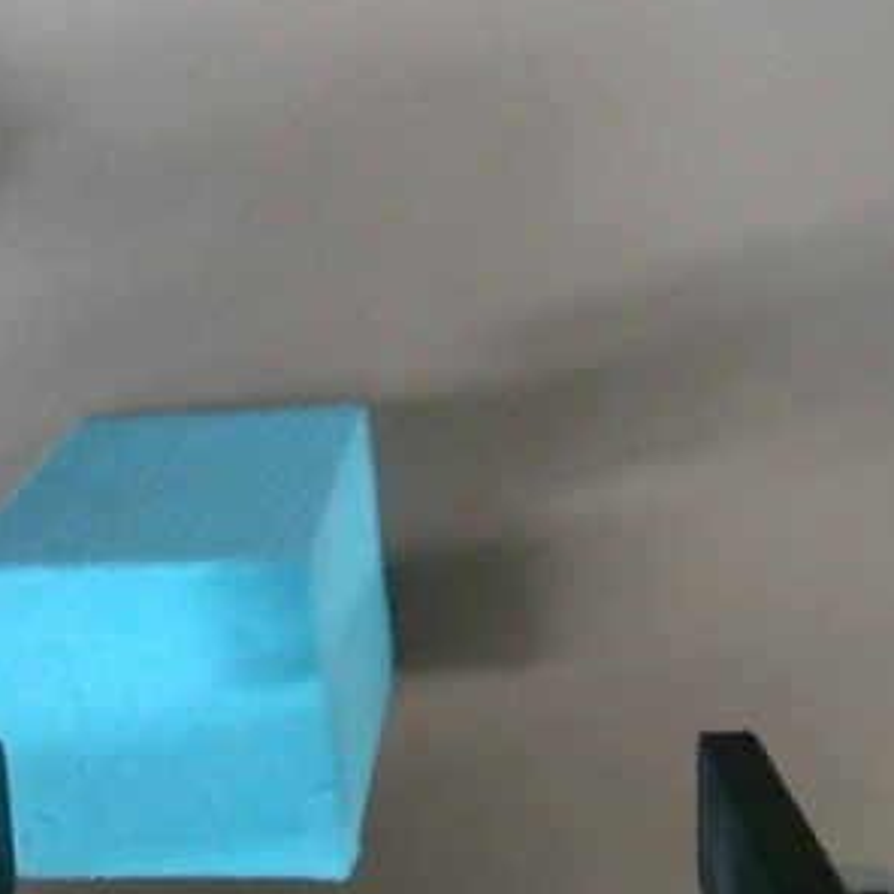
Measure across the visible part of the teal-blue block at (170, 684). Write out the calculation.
Physical size: about 8.2 cm
Opposite edges: (158, 414), (179, 875)
Size in pixels = sqrt((179 - 158)^2 + (875 - 414)^2) = 461 px
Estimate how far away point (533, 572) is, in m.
0.236
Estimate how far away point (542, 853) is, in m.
0.261
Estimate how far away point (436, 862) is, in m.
0.264
